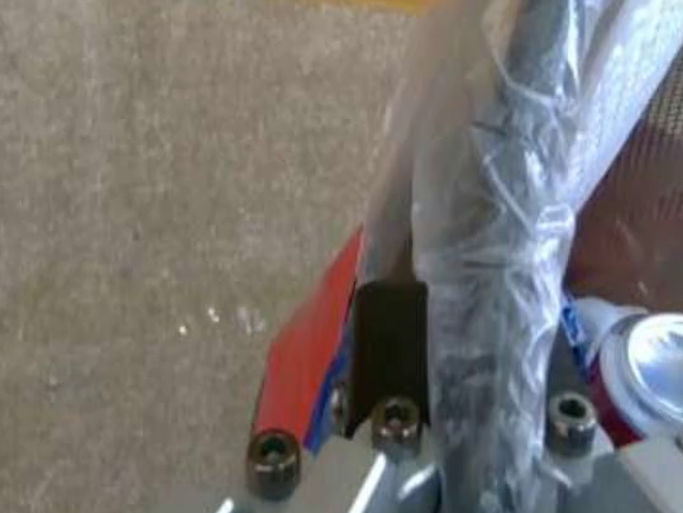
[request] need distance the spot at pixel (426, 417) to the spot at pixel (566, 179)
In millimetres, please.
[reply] ~43 millimetres
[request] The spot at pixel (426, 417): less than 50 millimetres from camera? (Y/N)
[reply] N
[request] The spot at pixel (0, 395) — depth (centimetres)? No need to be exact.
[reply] ~40 centimetres
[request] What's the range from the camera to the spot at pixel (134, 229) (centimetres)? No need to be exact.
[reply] ~47 centimetres
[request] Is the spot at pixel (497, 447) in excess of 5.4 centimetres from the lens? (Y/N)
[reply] Y
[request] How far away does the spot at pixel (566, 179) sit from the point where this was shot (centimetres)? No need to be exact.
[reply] ~12 centimetres
